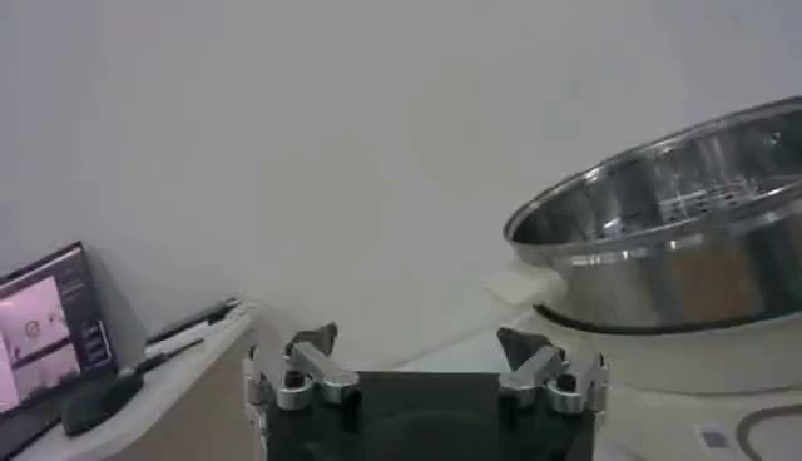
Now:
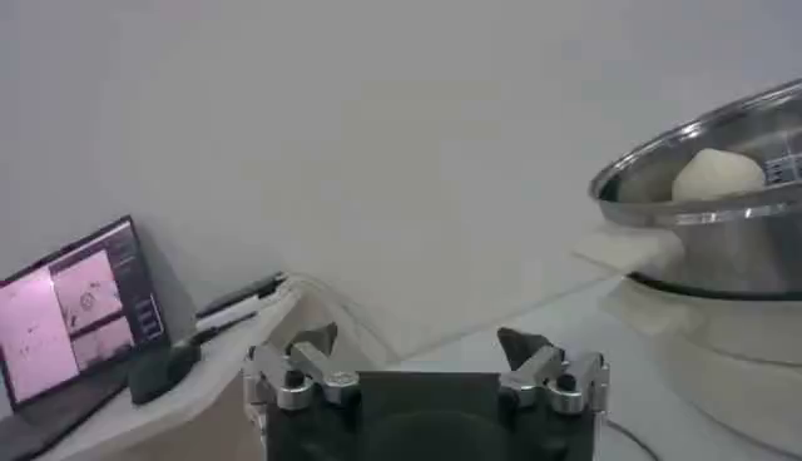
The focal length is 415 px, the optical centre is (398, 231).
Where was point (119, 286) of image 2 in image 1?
[67, 313]
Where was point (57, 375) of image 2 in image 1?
out of view
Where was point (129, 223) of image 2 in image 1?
[79, 250]
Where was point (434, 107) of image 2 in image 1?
[380, 140]
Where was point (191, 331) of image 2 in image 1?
[139, 357]
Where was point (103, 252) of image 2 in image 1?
[51, 278]
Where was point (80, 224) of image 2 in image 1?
[28, 250]
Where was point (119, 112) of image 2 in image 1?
[72, 139]
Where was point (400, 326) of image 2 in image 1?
[351, 350]
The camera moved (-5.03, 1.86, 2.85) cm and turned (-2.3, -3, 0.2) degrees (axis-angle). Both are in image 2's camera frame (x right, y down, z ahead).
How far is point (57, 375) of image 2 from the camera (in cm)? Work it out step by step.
Match in image 1: out of view, so can't triangulate
Depth by eye ≈ 78.9 cm
